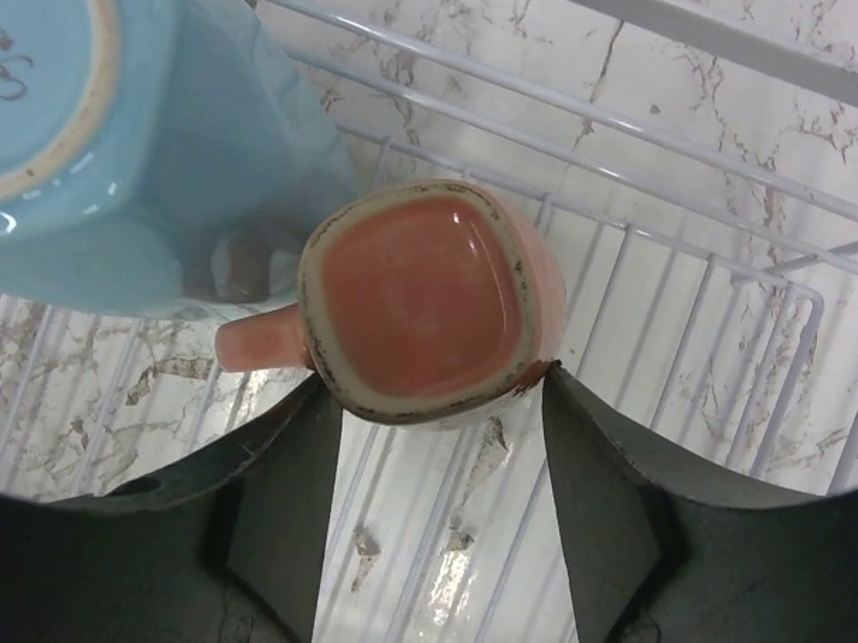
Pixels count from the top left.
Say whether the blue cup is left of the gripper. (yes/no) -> Yes
